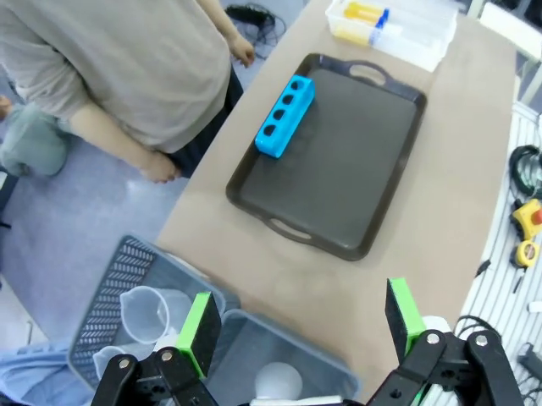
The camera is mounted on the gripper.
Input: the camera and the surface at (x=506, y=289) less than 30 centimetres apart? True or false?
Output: false
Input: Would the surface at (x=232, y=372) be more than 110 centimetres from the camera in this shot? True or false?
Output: false
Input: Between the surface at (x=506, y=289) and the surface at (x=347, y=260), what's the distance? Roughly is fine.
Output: approximately 46 centimetres
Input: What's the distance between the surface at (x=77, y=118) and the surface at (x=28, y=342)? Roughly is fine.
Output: approximately 214 centimetres
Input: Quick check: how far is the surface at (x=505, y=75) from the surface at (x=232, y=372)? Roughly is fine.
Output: approximately 93 centimetres
